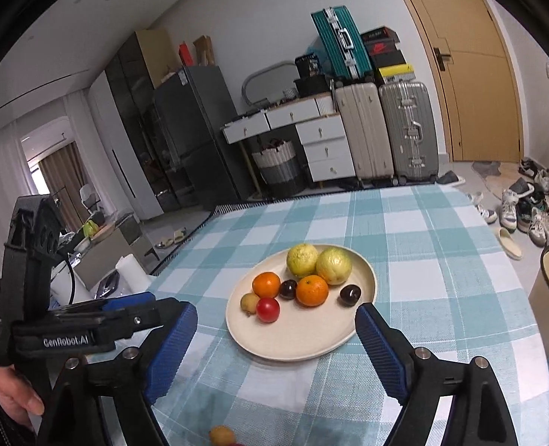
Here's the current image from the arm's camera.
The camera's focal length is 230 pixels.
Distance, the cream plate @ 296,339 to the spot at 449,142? 2645 mm
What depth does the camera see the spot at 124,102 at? 2551 mm
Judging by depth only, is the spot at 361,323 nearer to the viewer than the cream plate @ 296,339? Yes
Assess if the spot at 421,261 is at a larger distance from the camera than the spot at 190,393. Yes
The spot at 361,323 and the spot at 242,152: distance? 2550 mm
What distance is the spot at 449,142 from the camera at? 1830 mm
